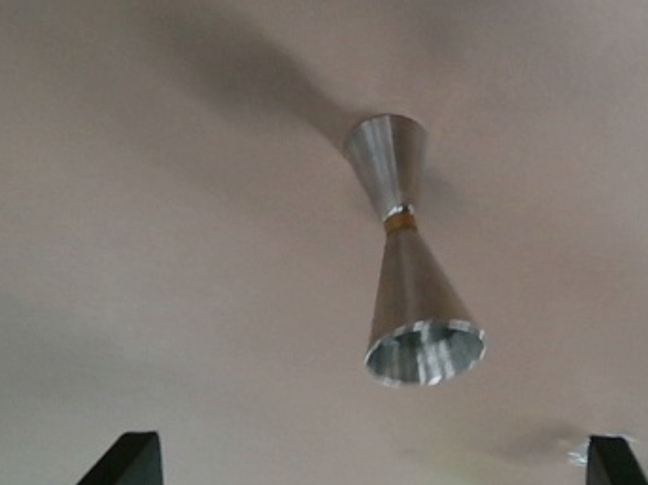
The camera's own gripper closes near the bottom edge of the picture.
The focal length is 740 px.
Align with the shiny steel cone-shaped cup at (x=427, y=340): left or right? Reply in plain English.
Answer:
Right.
